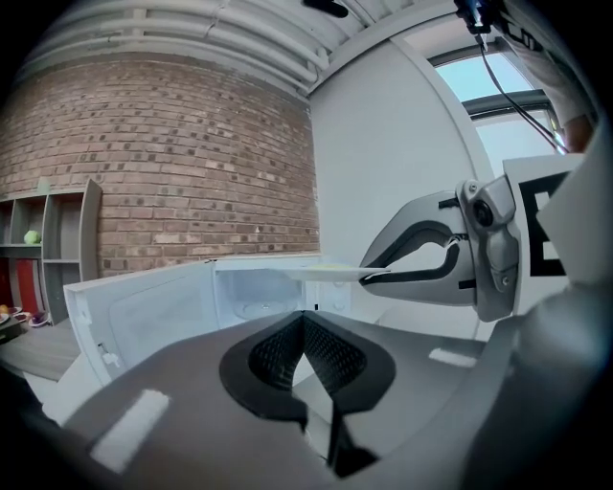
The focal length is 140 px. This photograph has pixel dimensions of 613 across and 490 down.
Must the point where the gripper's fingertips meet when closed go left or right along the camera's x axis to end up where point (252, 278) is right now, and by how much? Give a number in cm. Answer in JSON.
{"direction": "left", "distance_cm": 26.2}

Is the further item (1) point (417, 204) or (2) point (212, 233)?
(2) point (212, 233)

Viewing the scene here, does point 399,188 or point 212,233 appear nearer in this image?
point 212,233

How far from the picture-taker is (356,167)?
91.5 centimetres

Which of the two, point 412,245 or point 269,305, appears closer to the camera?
point 412,245

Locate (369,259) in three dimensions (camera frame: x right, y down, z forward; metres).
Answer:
(0.059, 0.015, 0.127)

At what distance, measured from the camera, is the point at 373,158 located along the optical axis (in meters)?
0.825

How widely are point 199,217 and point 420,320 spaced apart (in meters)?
1.263

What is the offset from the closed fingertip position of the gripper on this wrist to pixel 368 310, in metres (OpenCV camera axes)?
(0.264, 0.238, 0.455)

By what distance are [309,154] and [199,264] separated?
122.8cm

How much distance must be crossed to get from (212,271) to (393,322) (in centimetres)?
92.7

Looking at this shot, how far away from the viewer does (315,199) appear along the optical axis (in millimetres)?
1156

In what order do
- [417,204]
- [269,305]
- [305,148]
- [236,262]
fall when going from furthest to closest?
[305,148]
[269,305]
[236,262]
[417,204]

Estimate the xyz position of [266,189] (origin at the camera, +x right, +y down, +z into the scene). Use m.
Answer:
(-0.247, -0.342, 0.872)

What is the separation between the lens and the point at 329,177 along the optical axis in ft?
3.540

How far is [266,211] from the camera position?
866 mm

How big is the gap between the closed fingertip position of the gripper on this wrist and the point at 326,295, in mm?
347

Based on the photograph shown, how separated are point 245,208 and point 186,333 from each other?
2.284 feet

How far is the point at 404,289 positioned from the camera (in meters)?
0.102

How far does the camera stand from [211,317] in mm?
331

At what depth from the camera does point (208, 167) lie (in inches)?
25.06

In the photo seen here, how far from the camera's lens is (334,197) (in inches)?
41.62

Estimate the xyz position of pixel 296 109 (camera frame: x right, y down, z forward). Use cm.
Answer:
(-8.7, -128.9, 108.9)

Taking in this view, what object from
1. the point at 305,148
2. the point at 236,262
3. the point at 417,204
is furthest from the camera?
the point at 305,148

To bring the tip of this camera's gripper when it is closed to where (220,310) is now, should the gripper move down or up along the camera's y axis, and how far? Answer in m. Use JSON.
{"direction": "down", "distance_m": 0.156}

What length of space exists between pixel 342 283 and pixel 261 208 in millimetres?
661

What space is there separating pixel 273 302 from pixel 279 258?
248 millimetres
